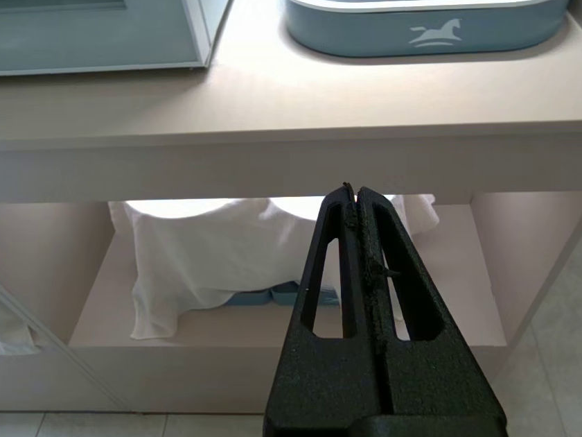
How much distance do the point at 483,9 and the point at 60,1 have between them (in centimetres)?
42.8

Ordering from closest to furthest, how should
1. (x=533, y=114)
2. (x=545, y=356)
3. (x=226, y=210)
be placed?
(x=533, y=114)
(x=226, y=210)
(x=545, y=356)

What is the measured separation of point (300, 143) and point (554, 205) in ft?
1.22

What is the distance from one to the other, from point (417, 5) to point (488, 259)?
560mm

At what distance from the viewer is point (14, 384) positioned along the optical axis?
103.4cm

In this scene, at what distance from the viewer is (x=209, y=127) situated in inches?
17.76

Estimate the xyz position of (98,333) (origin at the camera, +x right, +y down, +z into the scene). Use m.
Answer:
(-0.369, 0.222, 0.887)

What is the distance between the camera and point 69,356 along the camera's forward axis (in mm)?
900

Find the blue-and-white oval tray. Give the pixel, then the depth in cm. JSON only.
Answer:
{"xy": [427, 23], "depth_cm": 47.7}

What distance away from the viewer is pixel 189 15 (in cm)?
46.3

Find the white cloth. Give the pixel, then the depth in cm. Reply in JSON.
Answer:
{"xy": [198, 252], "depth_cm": 77.3}

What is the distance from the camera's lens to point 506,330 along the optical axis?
0.78 metres

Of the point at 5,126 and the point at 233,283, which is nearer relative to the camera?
the point at 5,126

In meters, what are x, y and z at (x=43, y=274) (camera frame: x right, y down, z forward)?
(-0.429, 0.098, 0.813)

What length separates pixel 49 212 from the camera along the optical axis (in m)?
0.83

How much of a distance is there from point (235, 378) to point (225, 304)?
0.19m

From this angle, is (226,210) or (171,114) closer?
(171,114)

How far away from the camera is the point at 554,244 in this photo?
23.07 inches

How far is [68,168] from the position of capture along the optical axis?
498 millimetres
